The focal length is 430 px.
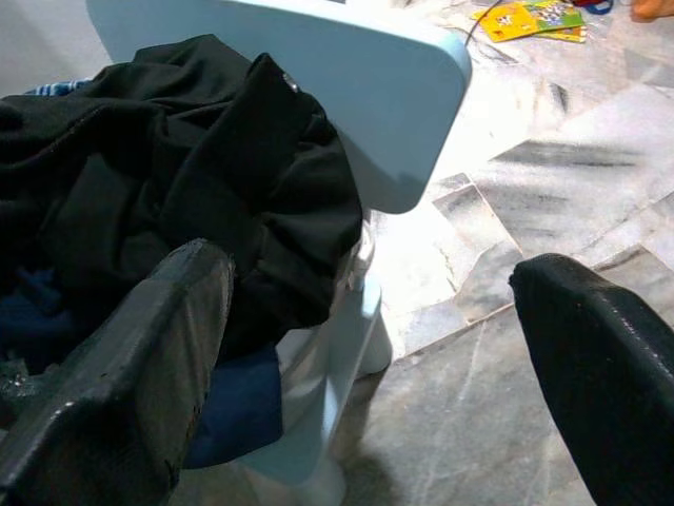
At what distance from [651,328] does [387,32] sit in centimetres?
29.3

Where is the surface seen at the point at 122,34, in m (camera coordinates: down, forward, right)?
(-0.203, 0.401, -0.201)

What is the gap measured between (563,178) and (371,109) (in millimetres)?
796

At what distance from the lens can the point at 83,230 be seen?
0.755 ft

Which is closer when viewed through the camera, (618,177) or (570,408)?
(570,408)

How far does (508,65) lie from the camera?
1184 millimetres

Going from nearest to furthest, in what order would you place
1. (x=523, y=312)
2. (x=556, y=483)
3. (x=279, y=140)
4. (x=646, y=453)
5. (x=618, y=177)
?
1. (x=646, y=453)
2. (x=523, y=312)
3. (x=279, y=140)
4. (x=556, y=483)
5. (x=618, y=177)

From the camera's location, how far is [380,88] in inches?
13.17

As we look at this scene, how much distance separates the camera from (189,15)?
356 mm

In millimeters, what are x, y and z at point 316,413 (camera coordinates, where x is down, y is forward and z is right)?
(192, 501, -24)

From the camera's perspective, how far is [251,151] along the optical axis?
9.24 inches

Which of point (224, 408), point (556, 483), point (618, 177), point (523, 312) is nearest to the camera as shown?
point (523, 312)

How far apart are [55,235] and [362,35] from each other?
24.2cm

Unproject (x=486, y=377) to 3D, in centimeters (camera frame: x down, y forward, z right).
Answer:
(23.0, 76.7, 26.8)

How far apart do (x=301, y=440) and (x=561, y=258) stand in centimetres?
46.5

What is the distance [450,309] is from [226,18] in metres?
0.655

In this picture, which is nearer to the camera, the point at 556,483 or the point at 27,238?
the point at 27,238

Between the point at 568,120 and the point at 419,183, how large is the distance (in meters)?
0.894

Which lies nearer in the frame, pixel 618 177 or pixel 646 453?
pixel 646 453

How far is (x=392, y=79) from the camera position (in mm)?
326

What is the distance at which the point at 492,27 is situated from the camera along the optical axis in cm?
127.6

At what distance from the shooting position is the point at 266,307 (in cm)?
22.0

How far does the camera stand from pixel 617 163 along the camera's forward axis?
3.245 ft
